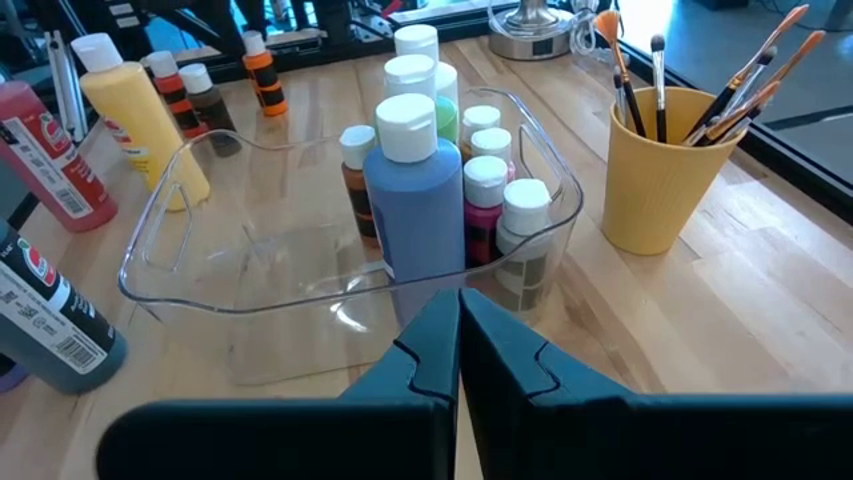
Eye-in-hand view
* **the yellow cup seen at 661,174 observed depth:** 27.7 centimeters
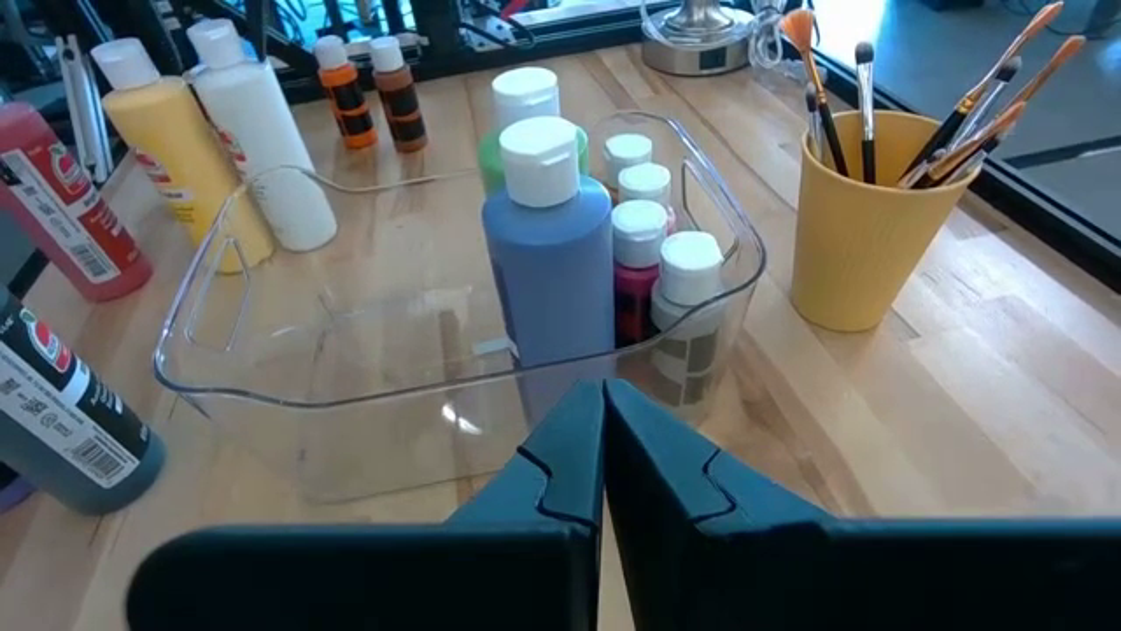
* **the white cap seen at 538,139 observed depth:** 19.4 centimeters
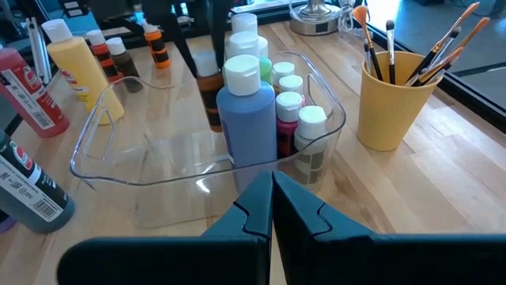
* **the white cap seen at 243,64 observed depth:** 19.5 centimeters
